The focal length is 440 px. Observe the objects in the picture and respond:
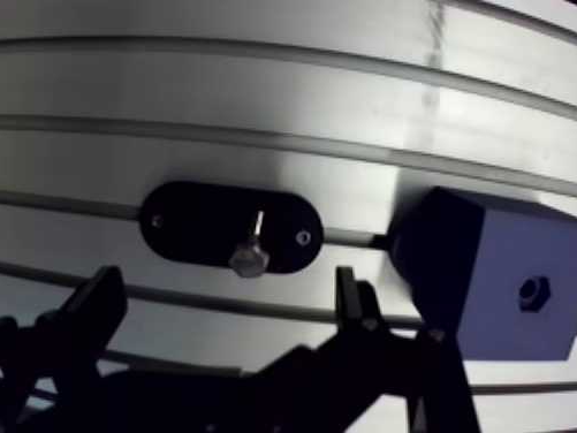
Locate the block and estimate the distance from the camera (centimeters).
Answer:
(467,276), 18.9 centimeters

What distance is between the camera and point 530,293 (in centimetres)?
19.3

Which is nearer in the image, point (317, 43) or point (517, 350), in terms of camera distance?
point (517, 350)

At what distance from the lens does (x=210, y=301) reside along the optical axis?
0.268 m

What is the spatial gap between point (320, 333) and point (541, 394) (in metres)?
0.185

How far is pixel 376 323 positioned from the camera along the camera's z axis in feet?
0.402

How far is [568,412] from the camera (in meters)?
0.281

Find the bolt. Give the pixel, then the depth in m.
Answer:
(250,259), 0.199 m

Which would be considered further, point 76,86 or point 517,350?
point 76,86

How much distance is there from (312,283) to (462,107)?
13.6 centimetres

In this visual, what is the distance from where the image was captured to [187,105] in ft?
0.779

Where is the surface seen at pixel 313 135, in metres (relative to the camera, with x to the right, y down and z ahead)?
(0.014, -0.045, 0.240)

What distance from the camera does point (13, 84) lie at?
23.4cm

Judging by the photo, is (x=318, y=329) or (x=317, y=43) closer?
(x=317, y=43)

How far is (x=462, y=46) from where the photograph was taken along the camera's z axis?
0.228 m

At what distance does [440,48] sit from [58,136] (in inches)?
9.14

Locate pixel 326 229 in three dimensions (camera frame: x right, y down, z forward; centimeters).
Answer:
(2.2, 0.8, 25.8)

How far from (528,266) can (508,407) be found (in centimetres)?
16.2

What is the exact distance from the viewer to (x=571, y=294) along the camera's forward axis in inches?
7.32
